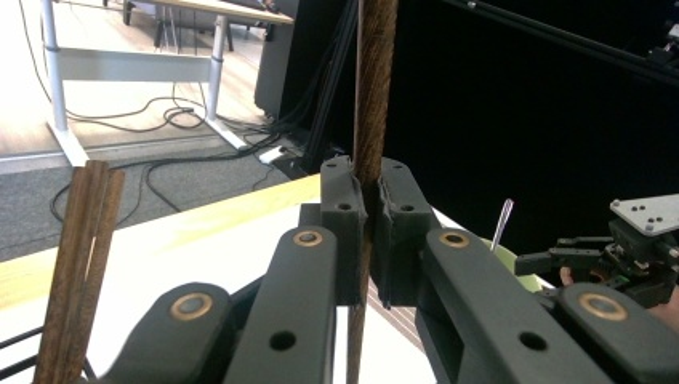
**Find the difference in distance from the camera, the spot at (257,119) versus the dark brown chopstick at pixel (377,80). Answer in mm. Leave out the unit.**
2308

**Which object lies further away from the lens, the spot at (556,124) or the spot at (250,101)?**
spot at (250,101)

**How far would I have to move to get from the spot at (152,191) to the dark brown chopstick at pixel (377,80) in a straight line in mm? Leave out the unit.**
1592

**Quick one: depth of the spot at (63,336) in mm? Leave out the unit.**
166

**Estimate how far the spot at (257,119) lies from the spot at (63,336) in the physical scene. Answer in mm. Leave out the unit.**
2342

**distance camera the spot at (564,266)
Answer in mm. Leave out the unit.**
389

